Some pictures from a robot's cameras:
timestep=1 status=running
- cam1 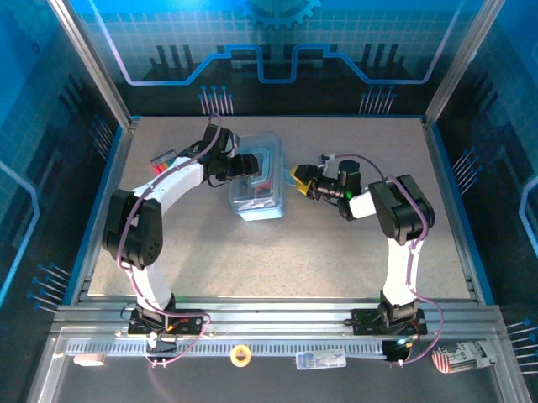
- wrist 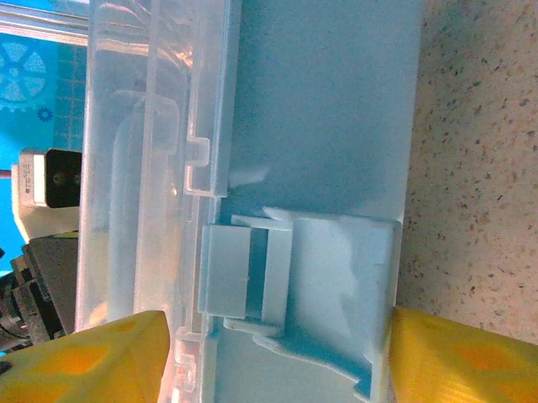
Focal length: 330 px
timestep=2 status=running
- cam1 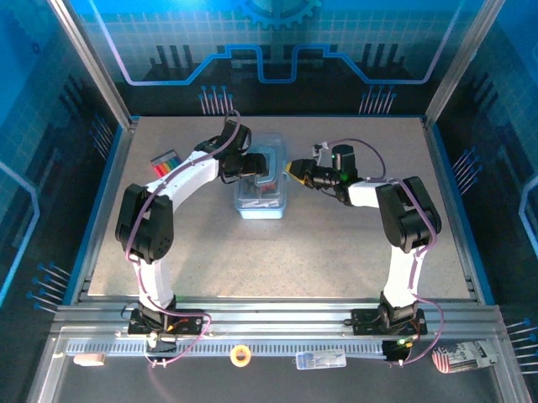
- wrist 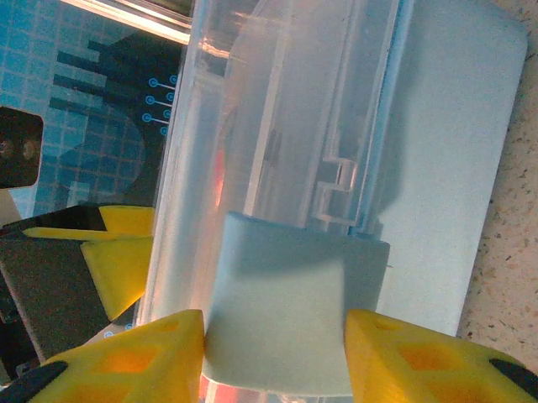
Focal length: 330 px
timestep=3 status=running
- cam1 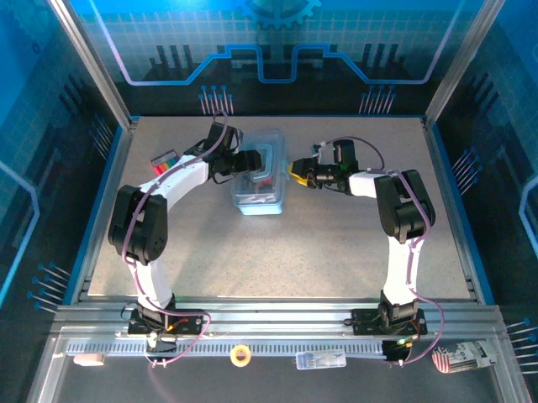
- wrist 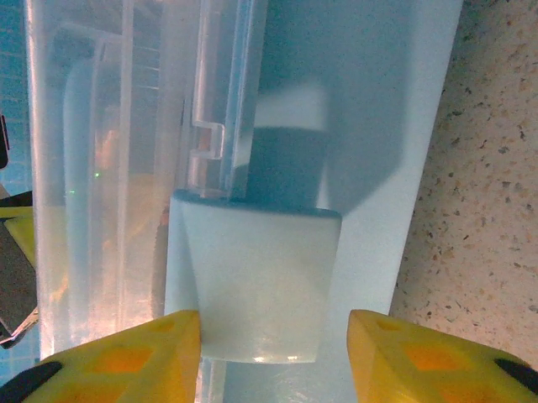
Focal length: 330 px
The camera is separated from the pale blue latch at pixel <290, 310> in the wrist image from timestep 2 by 0.087m.
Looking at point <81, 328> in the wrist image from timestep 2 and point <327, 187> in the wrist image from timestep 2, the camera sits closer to point <327, 187> in the wrist image from timestep 2.
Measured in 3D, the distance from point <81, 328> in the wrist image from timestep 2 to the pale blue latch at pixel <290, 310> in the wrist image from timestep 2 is 0.095m.
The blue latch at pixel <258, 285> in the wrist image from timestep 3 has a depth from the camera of 0.091m.
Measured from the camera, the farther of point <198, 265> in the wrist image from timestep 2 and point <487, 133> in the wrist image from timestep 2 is point <487, 133> in the wrist image from timestep 2.
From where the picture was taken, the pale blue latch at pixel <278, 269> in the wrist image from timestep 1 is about 0.092m away.
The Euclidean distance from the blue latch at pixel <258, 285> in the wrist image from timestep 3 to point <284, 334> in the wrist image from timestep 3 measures 0.017m.
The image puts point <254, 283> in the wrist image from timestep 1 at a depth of 0.094m.
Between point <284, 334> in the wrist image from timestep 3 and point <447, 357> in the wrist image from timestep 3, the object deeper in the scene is point <284, 334> in the wrist image from timestep 3.
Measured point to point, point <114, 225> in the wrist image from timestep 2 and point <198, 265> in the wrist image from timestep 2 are 0.147m apart.
